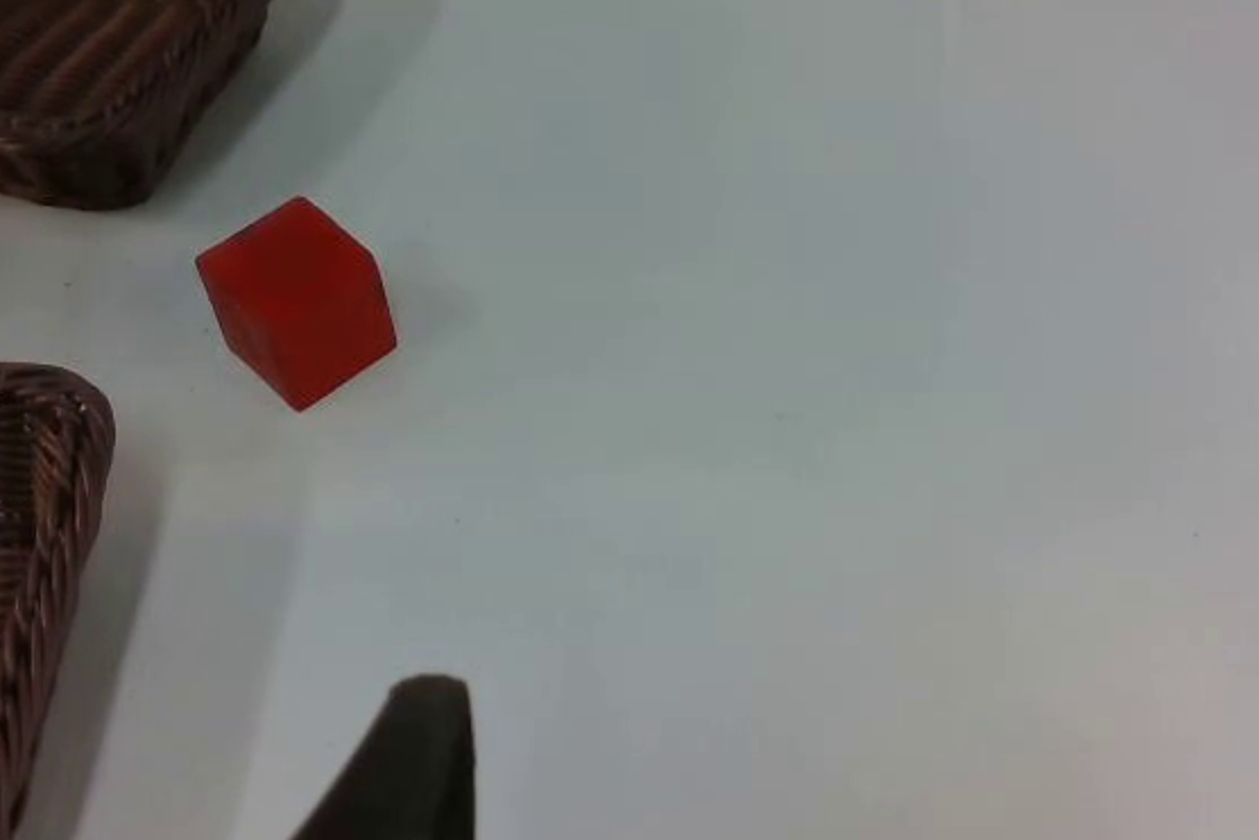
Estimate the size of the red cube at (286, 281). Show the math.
Actual size ≈ 6.6 cm
Edge pixels: (250, 226), (351, 377)
Apparent size = √((351 - 250)² + (377 - 226)²) = 182 px
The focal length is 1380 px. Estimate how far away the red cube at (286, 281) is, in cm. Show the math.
Distance from the camera = focal length · actual size / apparent size = 1380 · 6.6 / 182 = 50.0 cm
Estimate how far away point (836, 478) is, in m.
0.471
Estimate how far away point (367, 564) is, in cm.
46.3
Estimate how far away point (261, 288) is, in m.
0.487
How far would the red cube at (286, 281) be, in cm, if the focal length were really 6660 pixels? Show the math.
Distance from the camera = focal length · actual size / apparent size = 6660 · 6.6 / 182 = 241.5 cm
